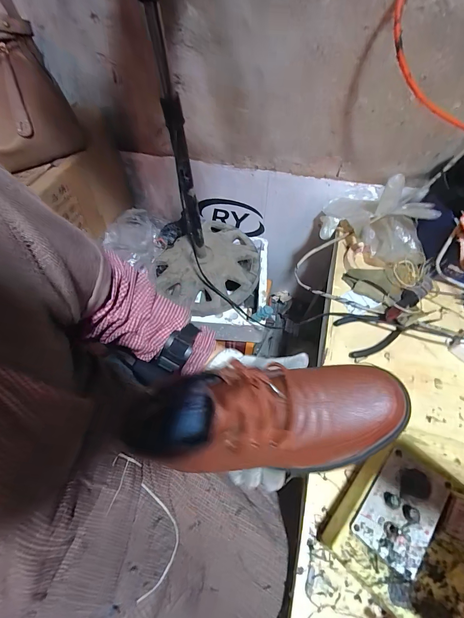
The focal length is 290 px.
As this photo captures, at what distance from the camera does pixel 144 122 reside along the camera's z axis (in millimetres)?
676

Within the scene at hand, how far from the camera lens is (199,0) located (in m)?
0.481

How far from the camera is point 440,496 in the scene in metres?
0.334

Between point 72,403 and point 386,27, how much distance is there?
66.9 cm

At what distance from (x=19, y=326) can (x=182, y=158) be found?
399 millimetres

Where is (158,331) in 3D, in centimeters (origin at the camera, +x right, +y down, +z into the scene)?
(-9.3, 2.8, 37.3)

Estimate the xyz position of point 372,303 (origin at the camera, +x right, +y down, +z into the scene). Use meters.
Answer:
(0.263, -0.011, 0.552)

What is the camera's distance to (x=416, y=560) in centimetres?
30.4

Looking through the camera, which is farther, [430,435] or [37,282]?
[430,435]

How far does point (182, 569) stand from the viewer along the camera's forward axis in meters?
0.384

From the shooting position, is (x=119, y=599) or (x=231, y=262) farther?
(x=231, y=262)

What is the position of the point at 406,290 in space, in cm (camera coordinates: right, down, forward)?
(32.0, -3.4, 54.2)

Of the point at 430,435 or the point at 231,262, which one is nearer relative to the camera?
the point at 430,435

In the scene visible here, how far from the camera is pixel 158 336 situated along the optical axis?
1.244 ft

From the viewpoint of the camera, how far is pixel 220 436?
23.0 cm

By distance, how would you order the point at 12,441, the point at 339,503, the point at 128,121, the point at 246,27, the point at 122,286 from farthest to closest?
the point at 128,121, the point at 246,27, the point at 339,503, the point at 122,286, the point at 12,441

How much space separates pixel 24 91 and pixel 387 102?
24.62 inches

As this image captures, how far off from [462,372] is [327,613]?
1.320ft

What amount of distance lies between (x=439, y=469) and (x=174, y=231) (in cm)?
70.4

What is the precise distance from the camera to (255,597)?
36.4 cm

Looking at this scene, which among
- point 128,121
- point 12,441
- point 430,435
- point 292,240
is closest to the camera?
point 12,441

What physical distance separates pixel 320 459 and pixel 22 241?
0.309 metres

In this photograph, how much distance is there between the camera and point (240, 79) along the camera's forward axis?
56.1 cm
